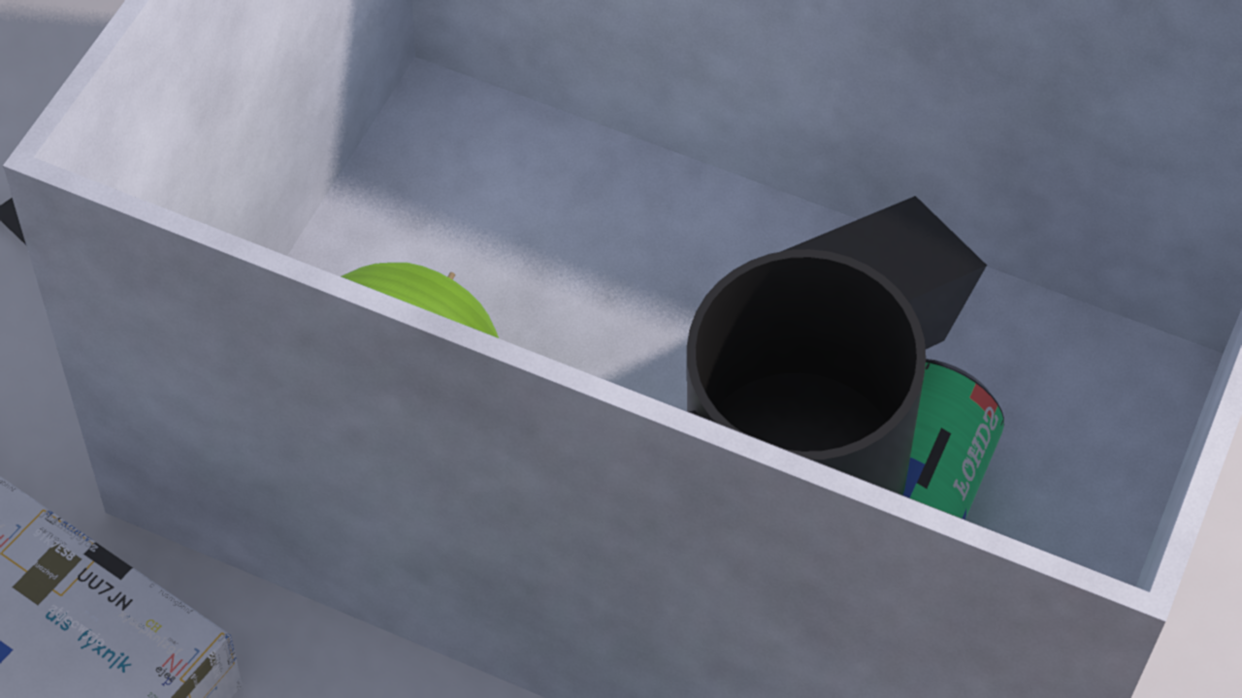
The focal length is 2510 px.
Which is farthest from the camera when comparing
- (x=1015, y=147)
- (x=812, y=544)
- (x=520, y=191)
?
(x=520, y=191)

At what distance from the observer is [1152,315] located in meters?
1.019

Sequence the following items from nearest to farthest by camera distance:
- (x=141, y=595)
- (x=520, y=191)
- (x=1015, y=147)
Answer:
1. (x=141, y=595)
2. (x=1015, y=147)
3. (x=520, y=191)

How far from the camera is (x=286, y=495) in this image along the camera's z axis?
88.7 centimetres

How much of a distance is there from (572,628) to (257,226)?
0.226 m

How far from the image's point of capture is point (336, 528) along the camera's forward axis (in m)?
0.891

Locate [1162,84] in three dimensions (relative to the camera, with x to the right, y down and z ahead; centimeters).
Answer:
(19.7, -9.6, 91.1)

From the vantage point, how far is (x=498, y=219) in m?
1.046

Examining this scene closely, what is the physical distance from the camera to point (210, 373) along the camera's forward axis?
0.837m

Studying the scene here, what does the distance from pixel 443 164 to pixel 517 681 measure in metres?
0.244

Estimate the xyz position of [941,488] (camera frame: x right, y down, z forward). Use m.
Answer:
(0.118, 0.051, 0.925)

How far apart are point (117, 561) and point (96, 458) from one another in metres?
0.045

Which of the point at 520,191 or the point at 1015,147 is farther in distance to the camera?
the point at 520,191

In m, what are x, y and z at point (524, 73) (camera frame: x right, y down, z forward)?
(-0.041, -0.118, 1.069)

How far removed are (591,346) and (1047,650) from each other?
0.313 m

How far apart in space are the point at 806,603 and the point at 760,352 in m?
0.138

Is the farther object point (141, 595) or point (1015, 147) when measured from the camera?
point (1015, 147)

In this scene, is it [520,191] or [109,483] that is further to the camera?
[520,191]

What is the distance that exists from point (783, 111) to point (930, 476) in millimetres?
177

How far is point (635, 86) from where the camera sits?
1.044 meters

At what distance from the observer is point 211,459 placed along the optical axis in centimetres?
88.9

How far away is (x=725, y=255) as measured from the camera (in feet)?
3.409

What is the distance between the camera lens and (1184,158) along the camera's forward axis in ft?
3.075
